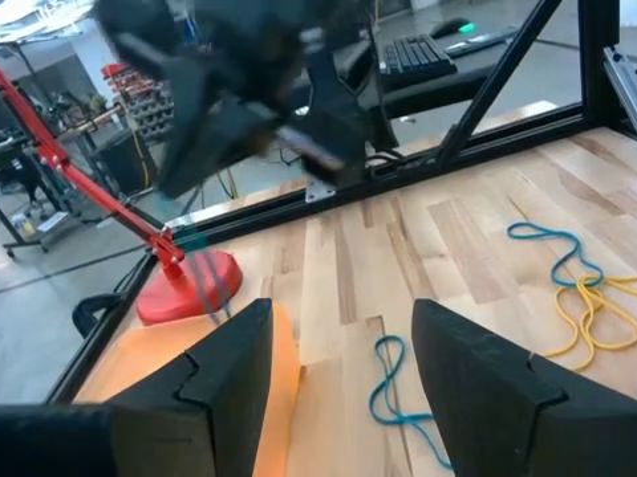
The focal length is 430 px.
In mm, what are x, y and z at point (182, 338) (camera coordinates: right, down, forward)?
(-135, 99, 421)

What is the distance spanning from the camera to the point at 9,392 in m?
2.108

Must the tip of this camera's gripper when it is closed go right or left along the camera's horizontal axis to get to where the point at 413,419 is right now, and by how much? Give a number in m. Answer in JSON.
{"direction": "right", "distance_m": 0.064}

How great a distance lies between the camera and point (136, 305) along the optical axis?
0.565m

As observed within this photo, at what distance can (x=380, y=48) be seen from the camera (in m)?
1.146

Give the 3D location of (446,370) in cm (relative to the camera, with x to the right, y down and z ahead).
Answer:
(2.6, 2.7, 8.7)

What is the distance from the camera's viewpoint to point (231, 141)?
0.261 m

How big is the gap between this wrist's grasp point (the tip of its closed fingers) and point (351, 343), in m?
0.313

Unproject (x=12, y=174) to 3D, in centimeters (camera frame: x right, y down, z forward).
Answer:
(-265.8, -55.9, 362.2)

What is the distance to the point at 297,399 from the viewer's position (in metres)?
0.371

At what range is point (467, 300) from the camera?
410 millimetres

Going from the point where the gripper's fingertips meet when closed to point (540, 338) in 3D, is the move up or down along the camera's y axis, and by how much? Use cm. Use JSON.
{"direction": "down", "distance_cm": 6.0}

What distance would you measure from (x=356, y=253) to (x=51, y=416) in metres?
0.514

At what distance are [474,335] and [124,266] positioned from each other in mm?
3258

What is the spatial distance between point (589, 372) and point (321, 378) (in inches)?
8.14

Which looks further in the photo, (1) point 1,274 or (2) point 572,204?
(1) point 1,274

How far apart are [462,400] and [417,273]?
0.397 metres

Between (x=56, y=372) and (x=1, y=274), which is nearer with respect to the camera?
(x=56, y=372)

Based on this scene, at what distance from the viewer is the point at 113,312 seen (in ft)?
1.917

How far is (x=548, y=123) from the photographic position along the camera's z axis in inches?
25.32

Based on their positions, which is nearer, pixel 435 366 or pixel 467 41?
pixel 435 366

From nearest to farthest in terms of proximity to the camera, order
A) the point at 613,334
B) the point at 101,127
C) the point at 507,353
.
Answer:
the point at 507,353 → the point at 613,334 → the point at 101,127

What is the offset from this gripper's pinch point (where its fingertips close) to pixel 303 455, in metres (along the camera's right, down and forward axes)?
(-0.018, 0.145, 0.214)

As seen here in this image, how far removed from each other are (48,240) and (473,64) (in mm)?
4221

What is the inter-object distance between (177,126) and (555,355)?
0.316m

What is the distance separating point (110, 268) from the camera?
3.061 meters

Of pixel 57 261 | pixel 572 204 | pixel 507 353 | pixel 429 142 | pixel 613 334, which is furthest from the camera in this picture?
pixel 57 261
